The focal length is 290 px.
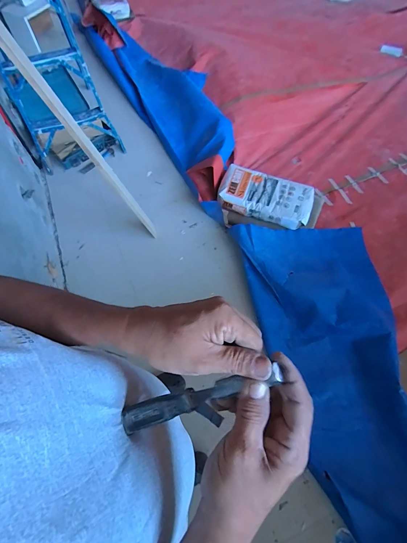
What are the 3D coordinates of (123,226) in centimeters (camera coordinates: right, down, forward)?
(-47.2, -26.5, 171.1)

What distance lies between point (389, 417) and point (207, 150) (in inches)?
64.45

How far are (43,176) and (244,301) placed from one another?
1.50 m

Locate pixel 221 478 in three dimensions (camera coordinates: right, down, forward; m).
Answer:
(0.015, 0.168, 0.236)

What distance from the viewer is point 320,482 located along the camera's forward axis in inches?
44.80

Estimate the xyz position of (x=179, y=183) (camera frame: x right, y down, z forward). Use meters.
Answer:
(-0.155, -0.557, 1.839)

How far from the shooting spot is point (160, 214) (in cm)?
176.4

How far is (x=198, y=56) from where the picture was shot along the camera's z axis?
224.0 centimetres

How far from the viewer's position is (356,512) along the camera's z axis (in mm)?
1088

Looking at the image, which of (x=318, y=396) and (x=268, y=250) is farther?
(x=268, y=250)

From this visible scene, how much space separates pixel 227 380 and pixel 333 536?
1.29 meters

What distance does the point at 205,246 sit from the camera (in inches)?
65.18

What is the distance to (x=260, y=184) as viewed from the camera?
1690 mm

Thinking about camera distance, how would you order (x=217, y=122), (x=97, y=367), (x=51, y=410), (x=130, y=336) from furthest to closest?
(x=217, y=122)
(x=97, y=367)
(x=130, y=336)
(x=51, y=410)

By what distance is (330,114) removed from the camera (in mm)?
2079

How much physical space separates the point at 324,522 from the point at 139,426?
49.03 inches

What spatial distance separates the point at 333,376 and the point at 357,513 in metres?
0.48

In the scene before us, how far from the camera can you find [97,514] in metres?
0.21

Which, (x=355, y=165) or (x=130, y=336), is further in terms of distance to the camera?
(x=355, y=165)

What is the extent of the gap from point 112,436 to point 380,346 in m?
1.35

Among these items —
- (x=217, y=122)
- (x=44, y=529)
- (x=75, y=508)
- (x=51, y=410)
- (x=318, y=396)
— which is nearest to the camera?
(x=44, y=529)

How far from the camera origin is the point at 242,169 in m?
1.75

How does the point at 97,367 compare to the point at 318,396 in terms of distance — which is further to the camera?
the point at 318,396
